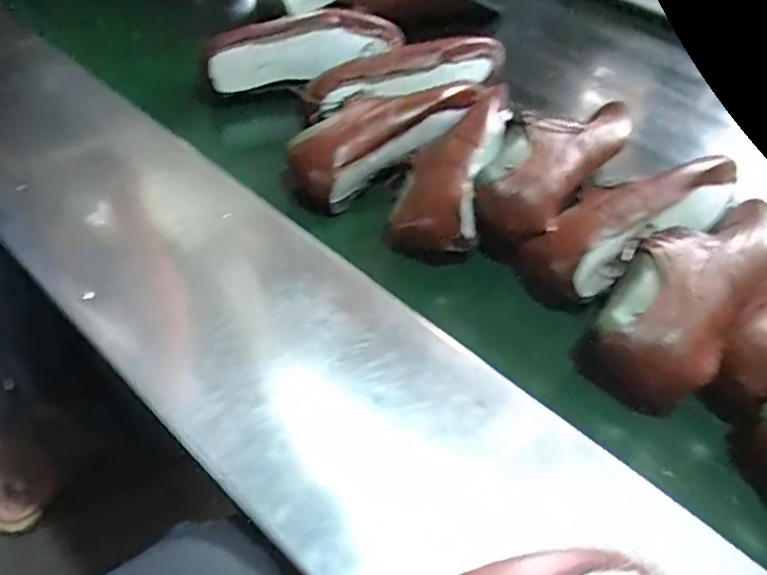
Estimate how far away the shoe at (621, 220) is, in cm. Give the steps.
Edge pixels: (524, 286), (727, 157)
Physical size parallel to the image plane ≈ 24.7 cm
Size in the image = √((727 - 524)² + (286 - 157)²) = 241 px
Focal length ≈ 600 px
Depth = focal length × physical size / size in the image = 600 × 24.7 / 241 = 61.5 cm
